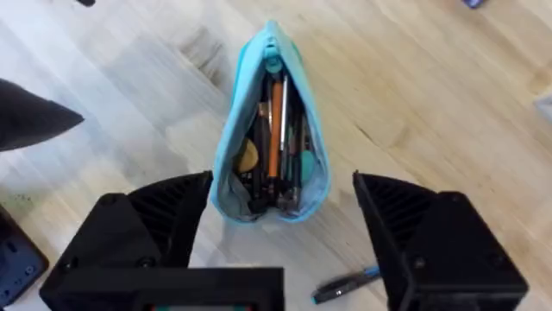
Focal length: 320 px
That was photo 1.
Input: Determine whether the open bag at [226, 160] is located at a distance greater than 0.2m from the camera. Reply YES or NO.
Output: YES
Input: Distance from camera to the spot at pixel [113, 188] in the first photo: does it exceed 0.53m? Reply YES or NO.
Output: NO
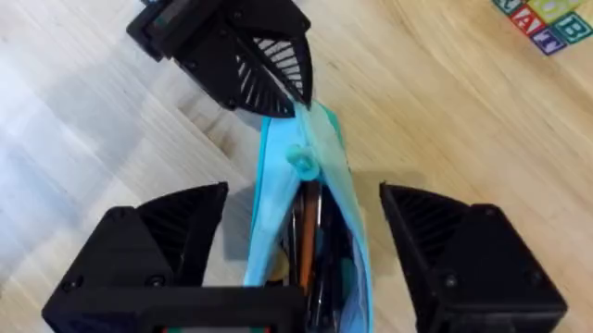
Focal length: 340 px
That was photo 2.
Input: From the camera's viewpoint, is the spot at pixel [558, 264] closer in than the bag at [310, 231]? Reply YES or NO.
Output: NO
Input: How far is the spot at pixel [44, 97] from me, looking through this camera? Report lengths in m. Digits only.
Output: 0.344
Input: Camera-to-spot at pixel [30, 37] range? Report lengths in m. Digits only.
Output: 0.348
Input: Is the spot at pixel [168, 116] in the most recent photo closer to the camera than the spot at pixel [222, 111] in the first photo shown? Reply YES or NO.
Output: YES
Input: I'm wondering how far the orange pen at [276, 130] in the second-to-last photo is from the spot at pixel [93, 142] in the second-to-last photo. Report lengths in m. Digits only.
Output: 0.235
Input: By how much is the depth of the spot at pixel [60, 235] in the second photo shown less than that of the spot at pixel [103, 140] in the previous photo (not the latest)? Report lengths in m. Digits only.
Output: 0.064
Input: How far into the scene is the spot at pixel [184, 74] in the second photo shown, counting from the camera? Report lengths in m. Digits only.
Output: 0.350
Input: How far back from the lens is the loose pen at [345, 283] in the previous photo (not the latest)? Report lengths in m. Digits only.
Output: 0.364
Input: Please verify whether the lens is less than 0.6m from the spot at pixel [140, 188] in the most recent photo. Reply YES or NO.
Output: YES
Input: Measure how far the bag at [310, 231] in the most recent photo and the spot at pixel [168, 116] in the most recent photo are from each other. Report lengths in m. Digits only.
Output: 0.189
